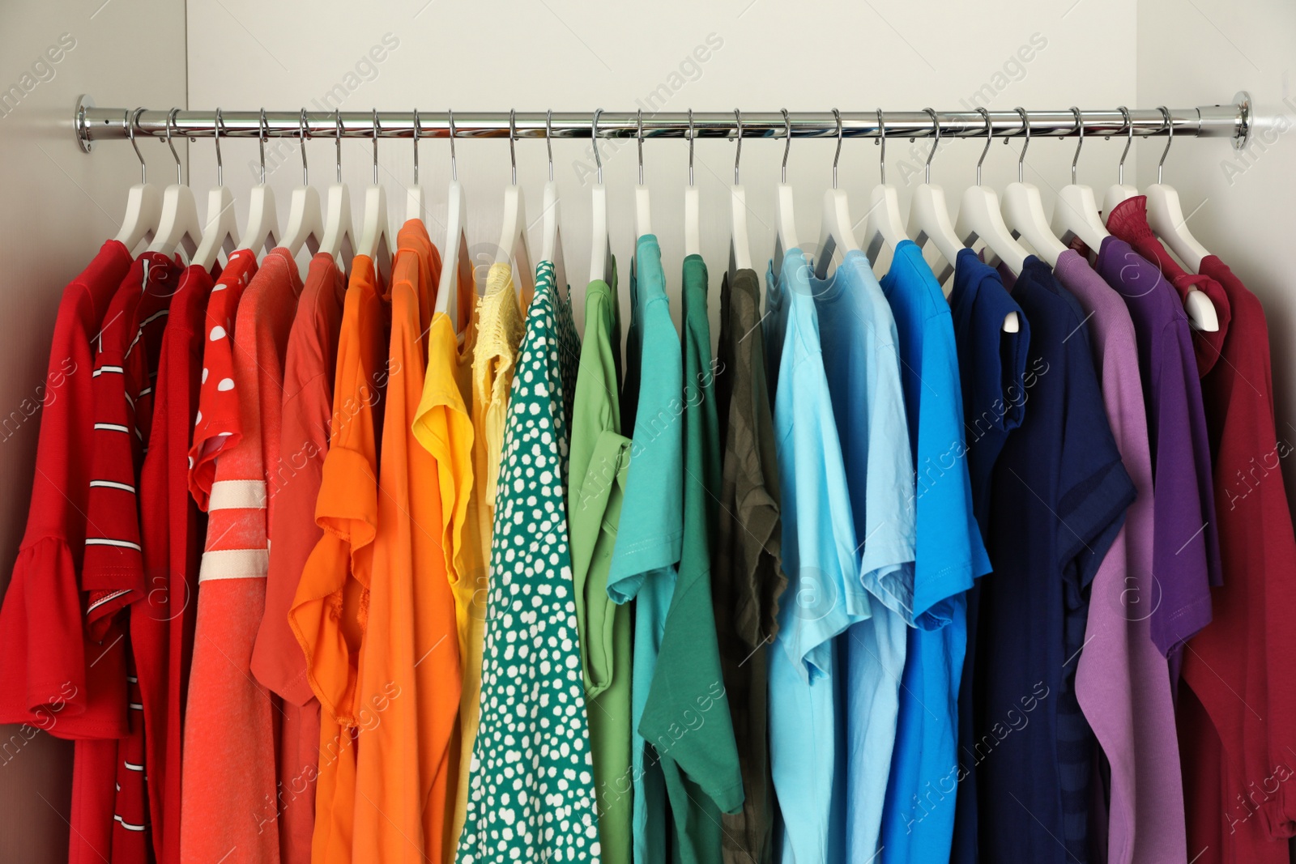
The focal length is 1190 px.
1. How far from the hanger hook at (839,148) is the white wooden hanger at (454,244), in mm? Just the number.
337
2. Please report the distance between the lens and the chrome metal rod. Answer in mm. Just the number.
995
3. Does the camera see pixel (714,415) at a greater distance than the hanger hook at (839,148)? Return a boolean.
False
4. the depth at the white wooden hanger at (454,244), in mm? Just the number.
960
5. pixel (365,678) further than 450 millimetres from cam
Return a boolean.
True
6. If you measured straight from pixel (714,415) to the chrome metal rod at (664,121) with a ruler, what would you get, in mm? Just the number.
277
